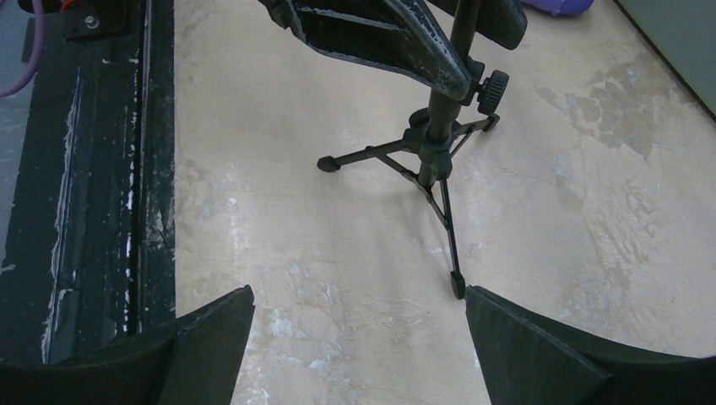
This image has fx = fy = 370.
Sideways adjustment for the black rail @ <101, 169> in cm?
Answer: 25.2 cm to the left.
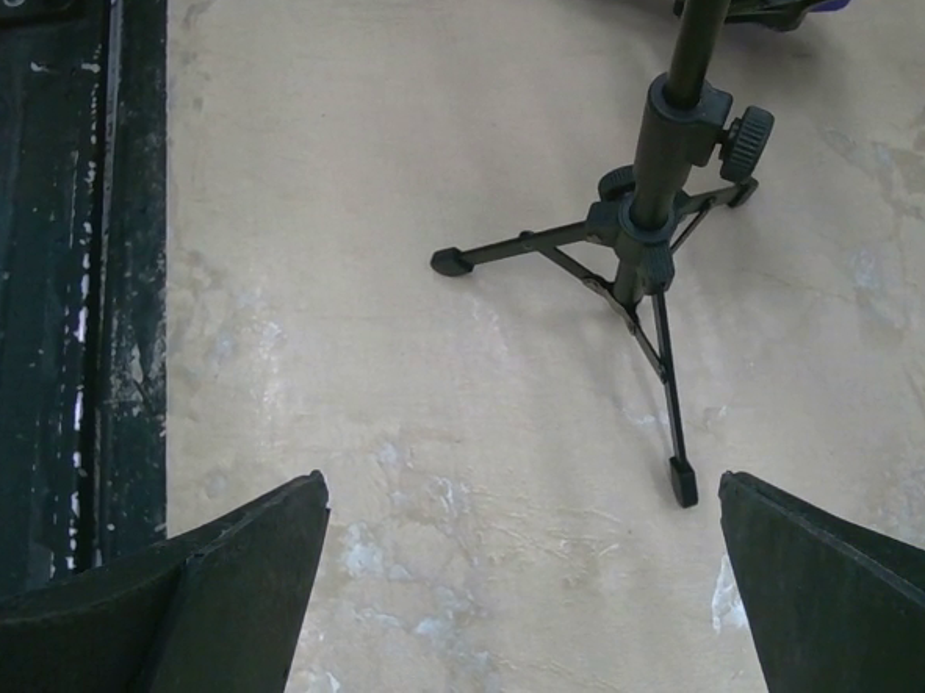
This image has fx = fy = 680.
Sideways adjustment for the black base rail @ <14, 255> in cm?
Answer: 27.1 cm to the left.
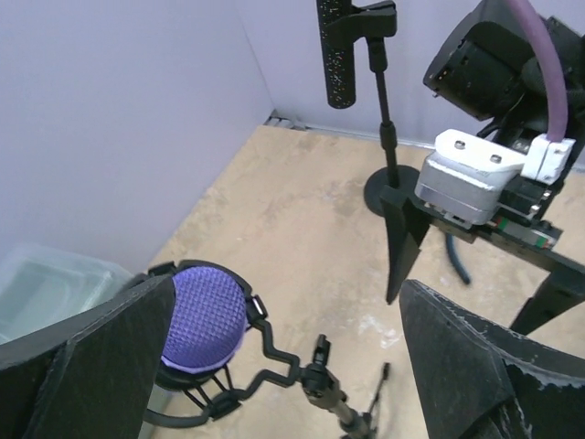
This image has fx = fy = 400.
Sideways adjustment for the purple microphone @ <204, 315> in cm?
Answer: 4.0 cm to the left.
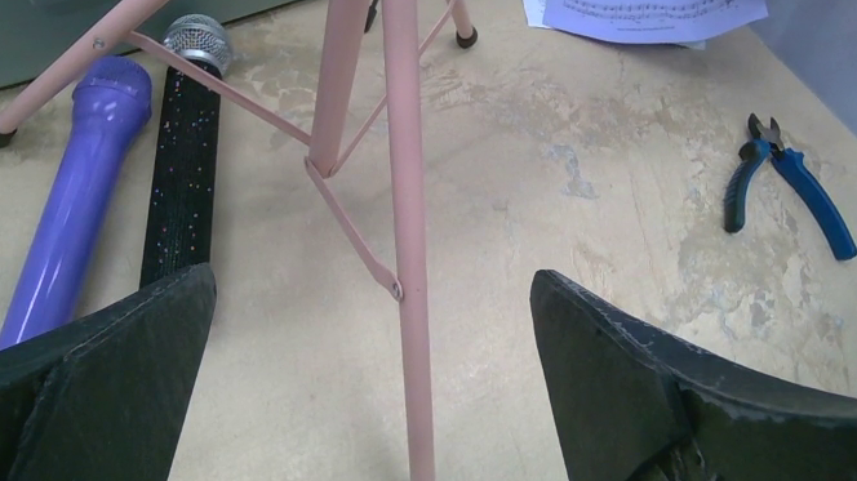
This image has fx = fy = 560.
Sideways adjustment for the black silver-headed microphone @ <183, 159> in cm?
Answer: 13.3 cm to the left.
